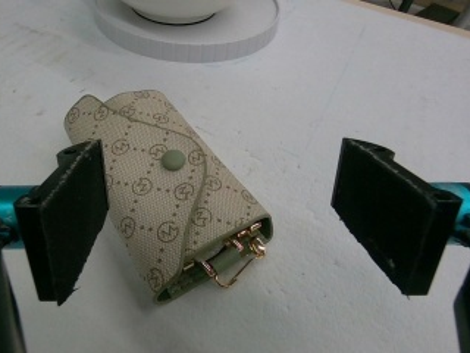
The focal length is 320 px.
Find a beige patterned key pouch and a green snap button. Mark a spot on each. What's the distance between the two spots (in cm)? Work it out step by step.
Beige patterned key pouch: pixel (191, 222), depth ≈ 12.4 cm
Green snap button: pixel (172, 159), depth ≈ 13.2 cm
Gap across the image ≈ 2.6 cm
Depth gap = 13.2 - 12.4 = 0.8 cm
Total distance = sqrt(gap across the image^2 + depth gap^2) = sqrt(2.6^2 + 0.8^2) = 2.7 cm
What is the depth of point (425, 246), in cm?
7.4
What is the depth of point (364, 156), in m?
0.093
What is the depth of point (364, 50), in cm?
27.9
